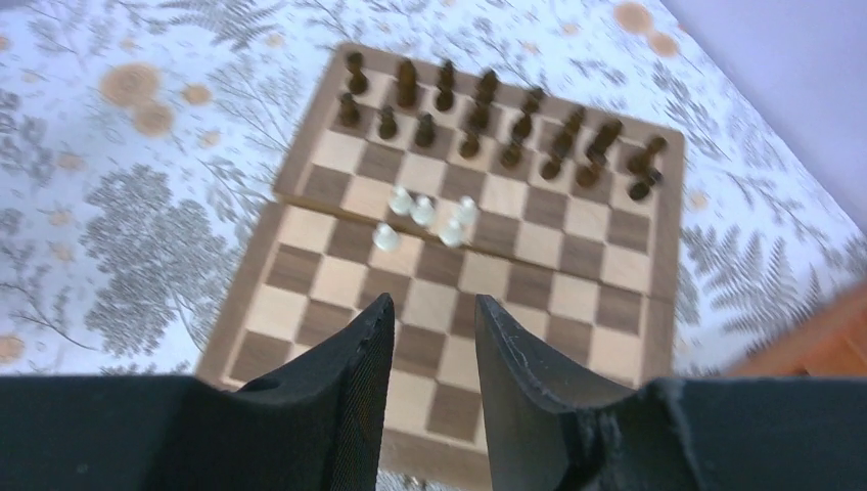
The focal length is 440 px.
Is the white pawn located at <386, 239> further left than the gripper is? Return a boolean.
true

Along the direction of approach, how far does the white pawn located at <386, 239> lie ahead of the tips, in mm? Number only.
111

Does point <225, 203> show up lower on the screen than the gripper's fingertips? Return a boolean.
false

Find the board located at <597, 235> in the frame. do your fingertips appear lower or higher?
lower

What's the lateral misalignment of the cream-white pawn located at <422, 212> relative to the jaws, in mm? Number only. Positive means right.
-9

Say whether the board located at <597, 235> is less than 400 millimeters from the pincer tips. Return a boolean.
true

